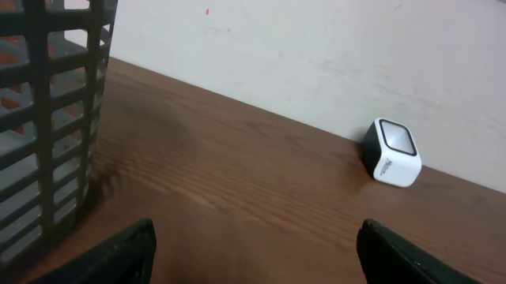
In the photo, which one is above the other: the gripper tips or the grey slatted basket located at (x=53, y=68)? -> the grey slatted basket located at (x=53, y=68)
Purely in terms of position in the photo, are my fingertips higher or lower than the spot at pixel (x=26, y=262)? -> higher
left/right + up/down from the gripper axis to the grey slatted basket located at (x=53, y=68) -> left: 107 millimetres, then up: 48 millimetres
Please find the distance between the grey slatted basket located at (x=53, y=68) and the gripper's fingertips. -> 136 millimetres
